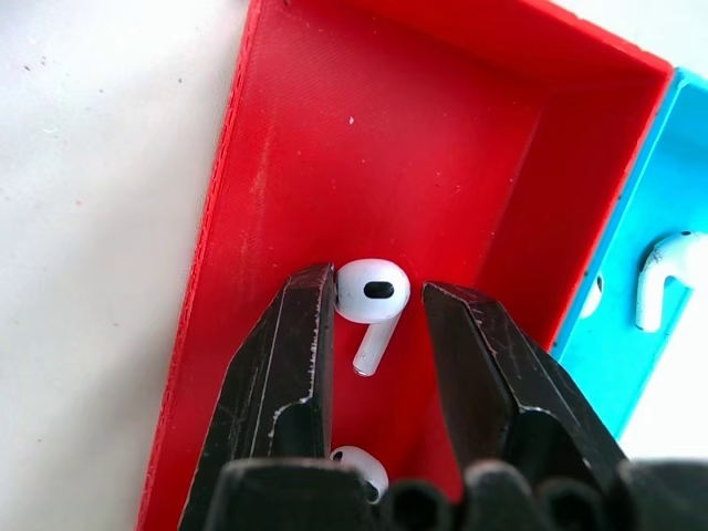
direct distance the spot at pixel (542, 438)–the earbuds at pixel (374, 292) = 0.047 m
the earbuds at pixel (374, 292) vs the spot at pixel (542, 438) closest = the spot at pixel (542, 438)
the spot at pixel (690, 417)/the spot at pixel (200, 278) farther from lens = the spot at pixel (690, 417)
distance from camera to the spot at pixel (102, 80) = 0.084 m
the spot at pixel (264, 111) depth (from camera) = 0.090 m
